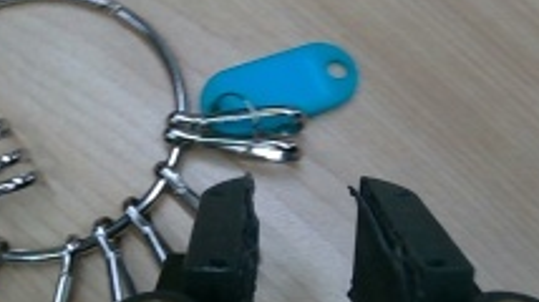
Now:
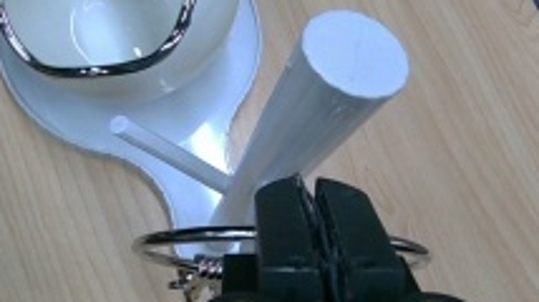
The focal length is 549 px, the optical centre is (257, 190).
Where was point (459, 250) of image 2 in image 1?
out of view
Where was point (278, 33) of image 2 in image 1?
out of view
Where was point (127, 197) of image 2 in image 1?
out of view
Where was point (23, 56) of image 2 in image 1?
out of view
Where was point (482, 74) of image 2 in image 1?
out of view
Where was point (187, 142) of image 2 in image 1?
out of view
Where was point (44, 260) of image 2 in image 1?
out of view
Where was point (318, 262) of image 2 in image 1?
on the gripper
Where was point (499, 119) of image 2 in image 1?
out of view
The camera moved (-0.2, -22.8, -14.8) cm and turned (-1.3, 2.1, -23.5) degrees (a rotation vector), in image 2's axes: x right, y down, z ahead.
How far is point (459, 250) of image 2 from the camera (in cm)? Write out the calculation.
Match in image 1: out of view, so can't triangulate
Depth by eye ≈ 36.8 cm
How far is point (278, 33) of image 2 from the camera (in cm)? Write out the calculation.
Match in image 1: out of view, so can't triangulate
Depth by eye ≈ 38.2 cm
